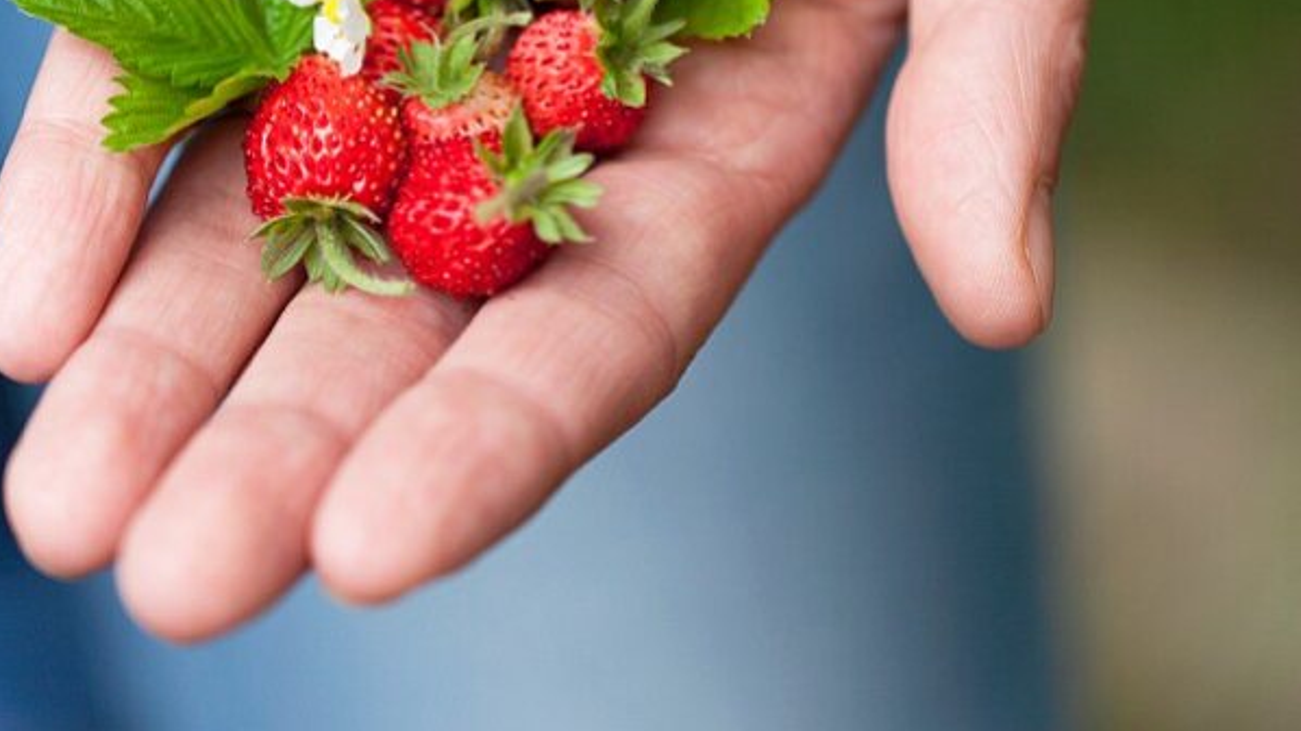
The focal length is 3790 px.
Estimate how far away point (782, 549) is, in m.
0.40
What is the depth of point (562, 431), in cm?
32.3
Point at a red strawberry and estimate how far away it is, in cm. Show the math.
Location: (325, 172)
Opposite edges: (323, 57), (325, 288)
Size in the image = √((325 − 323)² + (288 − 57)²) = 231 px
Real size ≈ 2.1 cm
Distance from the camera = focal length × real size ÷ size in the image = 3790 × 2.1 ÷ 231 = 34.5 cm
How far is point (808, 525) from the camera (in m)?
0.41
